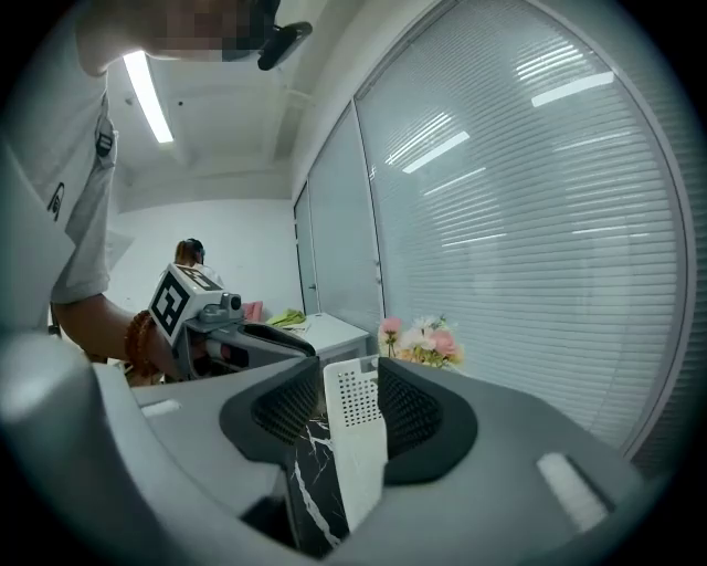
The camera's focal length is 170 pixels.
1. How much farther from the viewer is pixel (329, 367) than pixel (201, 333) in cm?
About 22.8 centimetres
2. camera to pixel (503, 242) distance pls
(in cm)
About 36.6 centimetres
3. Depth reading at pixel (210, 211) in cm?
About 202.6 centimetres
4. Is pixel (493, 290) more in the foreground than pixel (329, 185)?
Yes
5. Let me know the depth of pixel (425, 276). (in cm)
About 61.9 centimetres
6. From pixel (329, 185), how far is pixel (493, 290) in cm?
About 134.1 centimetres
